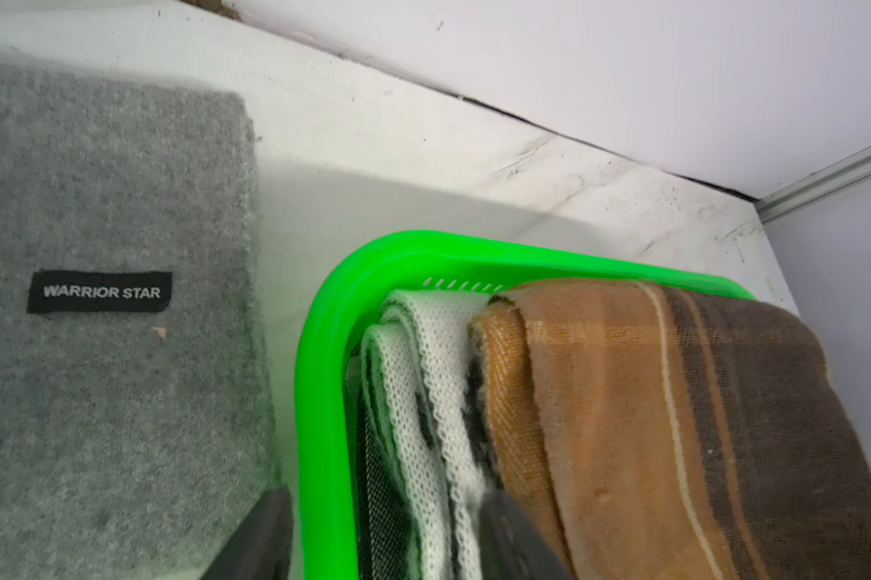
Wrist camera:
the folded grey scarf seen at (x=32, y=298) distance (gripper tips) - 16.6 centimetres
